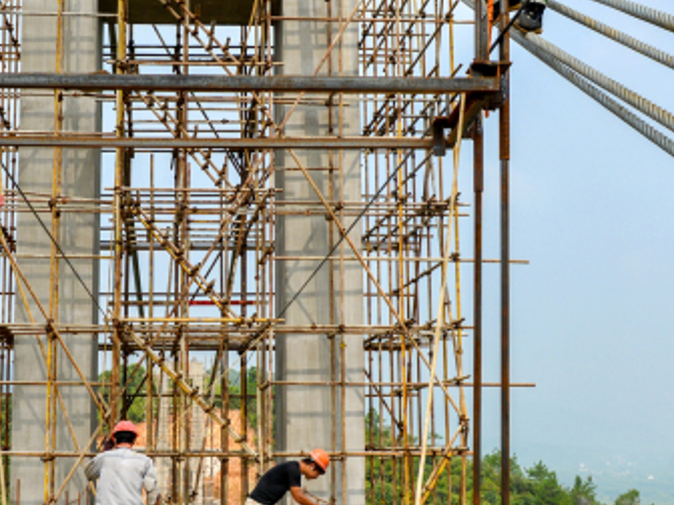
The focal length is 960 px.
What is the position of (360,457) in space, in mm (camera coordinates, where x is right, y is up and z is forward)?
(270, -2708, 12760)

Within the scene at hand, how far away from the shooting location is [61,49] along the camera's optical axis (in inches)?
516

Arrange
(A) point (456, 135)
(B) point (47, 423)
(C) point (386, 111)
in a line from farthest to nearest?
(C) point (386, 111)
(B) point (47, 423)
(A) point (456, 135)

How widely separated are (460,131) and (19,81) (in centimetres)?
212

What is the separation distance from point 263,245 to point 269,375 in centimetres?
197

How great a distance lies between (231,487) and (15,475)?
7.43 m

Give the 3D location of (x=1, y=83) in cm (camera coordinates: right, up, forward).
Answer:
(-141, 71, 389)

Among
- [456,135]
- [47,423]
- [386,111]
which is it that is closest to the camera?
[456,135]

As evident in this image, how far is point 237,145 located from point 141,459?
335 cm

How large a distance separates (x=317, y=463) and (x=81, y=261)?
625 cm

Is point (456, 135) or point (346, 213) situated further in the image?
point (346, 213)

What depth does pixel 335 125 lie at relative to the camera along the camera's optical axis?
13.0 m

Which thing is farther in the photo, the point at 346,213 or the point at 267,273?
the point at 267,273

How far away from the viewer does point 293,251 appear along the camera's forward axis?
13.5m

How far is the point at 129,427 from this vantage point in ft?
24.8

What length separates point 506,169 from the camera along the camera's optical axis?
4.22m

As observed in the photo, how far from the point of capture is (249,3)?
15207mm

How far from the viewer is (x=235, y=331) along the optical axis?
1284cm

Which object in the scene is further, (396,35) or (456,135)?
(396,35)

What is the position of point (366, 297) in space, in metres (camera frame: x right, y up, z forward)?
(0.36, -0.62, 13.37)

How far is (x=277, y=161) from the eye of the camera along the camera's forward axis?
13493 millimetres

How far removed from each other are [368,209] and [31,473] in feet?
18.7

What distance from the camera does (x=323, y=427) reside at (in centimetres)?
1311
